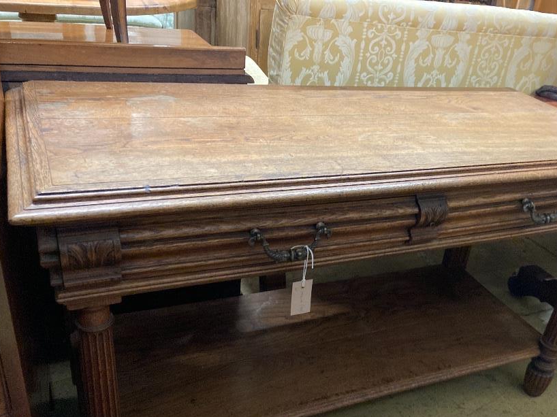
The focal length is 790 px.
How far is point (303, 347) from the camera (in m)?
2.179
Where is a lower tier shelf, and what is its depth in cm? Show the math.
Position in the image: (302, 354)
Endpoints: (121, 388), (515, 315)
Apparent span = √((515 − 121)² + (388 − 315)²) = 401 px
Physical span ≈ 109.1 cm
Distance from the camera = focal length × physical span ÷ apparent span = 790 × 109.1 ÷ 401 = 214.9 cm
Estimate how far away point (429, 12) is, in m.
2.399
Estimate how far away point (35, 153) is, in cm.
155.7
